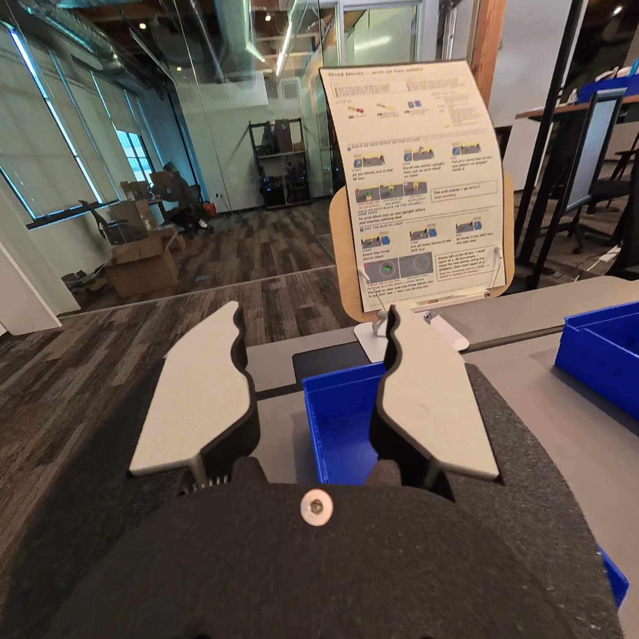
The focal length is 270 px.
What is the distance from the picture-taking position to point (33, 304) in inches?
93.77

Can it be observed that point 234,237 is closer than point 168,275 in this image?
No

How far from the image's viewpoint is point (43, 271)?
8.436ft

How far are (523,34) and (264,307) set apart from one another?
5.350 metres

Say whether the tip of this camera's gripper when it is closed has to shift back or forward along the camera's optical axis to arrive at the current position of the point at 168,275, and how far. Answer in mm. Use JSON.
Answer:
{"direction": "forward", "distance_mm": 2856}

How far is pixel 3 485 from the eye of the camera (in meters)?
1.212

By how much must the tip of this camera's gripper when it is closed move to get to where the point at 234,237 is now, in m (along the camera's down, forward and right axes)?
(-1.465, 4.648, -1.519)

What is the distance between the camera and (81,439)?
137.9cm

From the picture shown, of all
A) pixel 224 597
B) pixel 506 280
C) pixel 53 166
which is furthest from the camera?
pixel 53 166

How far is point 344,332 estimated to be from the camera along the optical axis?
26.69 inches

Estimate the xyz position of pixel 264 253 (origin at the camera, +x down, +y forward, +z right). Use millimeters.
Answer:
(-921, 3736, -772)

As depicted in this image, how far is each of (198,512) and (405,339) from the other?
80mm

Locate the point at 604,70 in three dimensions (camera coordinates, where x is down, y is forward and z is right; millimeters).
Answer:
(-4553, 4906, 5211)

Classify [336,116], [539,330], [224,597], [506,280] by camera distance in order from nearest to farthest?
[224,597] < [336,116] < [506,280] < [539,330]

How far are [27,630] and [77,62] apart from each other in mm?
7189

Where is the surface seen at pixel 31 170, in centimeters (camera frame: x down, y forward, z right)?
(-176.8, 317.5, -341.6)

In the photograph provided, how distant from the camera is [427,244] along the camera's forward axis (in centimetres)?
47.6

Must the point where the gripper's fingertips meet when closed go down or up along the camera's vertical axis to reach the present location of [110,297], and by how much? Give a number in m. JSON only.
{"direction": "up", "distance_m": 0.242}

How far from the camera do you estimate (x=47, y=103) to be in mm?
3644

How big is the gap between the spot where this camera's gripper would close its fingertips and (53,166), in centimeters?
524.0

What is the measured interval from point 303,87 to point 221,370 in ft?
20.794

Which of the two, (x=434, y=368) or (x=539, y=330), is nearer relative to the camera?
(x=434, y=368)

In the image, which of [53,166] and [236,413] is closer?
[236,413]

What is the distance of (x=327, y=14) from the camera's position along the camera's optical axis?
300.6cm

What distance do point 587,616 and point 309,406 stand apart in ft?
1.154

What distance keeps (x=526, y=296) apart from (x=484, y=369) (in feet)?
1.160

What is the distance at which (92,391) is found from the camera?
1.685 meters
